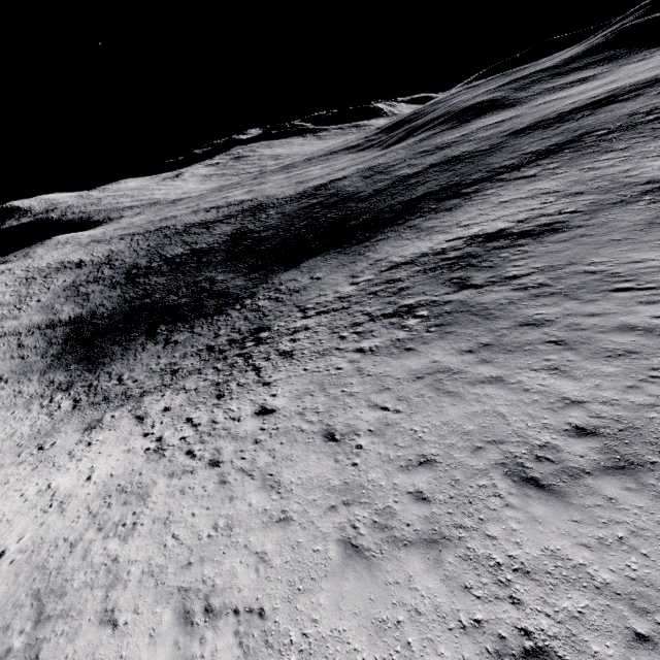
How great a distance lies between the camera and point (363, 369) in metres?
14.9

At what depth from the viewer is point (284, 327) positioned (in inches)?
1038

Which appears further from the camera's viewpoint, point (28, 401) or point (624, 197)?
point (28, 401)

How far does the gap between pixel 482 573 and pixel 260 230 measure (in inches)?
2433

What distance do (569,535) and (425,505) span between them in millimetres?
2758

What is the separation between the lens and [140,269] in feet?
212

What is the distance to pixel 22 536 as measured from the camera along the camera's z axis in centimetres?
1347

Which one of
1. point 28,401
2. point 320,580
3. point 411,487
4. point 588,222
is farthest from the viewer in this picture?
point 28,401

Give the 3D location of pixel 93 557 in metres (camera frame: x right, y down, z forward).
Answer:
(-7.56, 7.27, 10.55)

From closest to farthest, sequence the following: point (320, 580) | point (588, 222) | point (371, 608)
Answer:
point (371, 608) < point (320, 580) < point (588, 222)

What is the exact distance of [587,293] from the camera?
12.9 metres

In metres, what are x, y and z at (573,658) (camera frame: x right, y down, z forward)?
(3.46, 4.67, 4.69)

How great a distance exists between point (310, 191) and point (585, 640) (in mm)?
78646

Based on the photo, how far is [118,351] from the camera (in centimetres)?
4153

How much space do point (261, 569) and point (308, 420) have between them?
5.68 metres

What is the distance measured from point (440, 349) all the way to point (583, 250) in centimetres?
928

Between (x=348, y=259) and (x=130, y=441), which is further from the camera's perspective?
(x=348, y=259)

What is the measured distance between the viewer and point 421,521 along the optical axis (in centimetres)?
743

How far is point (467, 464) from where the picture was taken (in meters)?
8.26

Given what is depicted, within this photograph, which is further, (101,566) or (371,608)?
(101,566)

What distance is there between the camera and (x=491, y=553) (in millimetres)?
6305

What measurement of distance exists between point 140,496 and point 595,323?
58.6 feet

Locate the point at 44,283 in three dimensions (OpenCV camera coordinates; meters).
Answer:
(-58.65, -9.65, 67.88)
